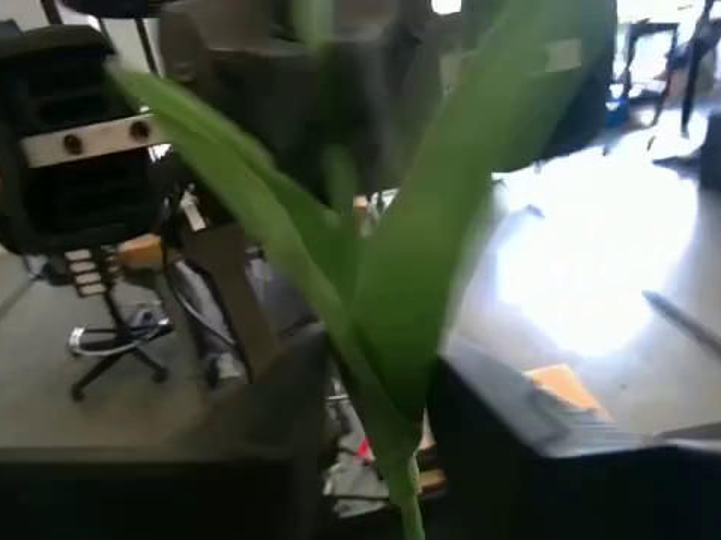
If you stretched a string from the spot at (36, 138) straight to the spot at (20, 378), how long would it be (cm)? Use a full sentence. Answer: The actual distance between the spot at (36, 138) and the spot at (20, 378) is close to 270.3 centimeters.
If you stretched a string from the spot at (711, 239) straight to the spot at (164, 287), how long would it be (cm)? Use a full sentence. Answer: The actual distance between the spot at (711, 239) and the spot at (164, 287) is close to 269.3 centimeters.
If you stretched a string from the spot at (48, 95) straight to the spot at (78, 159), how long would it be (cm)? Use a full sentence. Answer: The actual distance between the spot at (48, 95) and the spot at (78, 159) is close to 1.9 centimeters.
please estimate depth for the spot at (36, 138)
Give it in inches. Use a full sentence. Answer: The camera is separated from the spot at (36, 138) by 5.3 inches.
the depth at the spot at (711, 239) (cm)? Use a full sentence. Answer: The spot at (711, 239) appears at a camera distance of 262.3 centimeters.
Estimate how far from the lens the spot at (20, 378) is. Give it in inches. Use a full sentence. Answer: From the lens, the spot at (20, 378) is about 89.6 inches away.
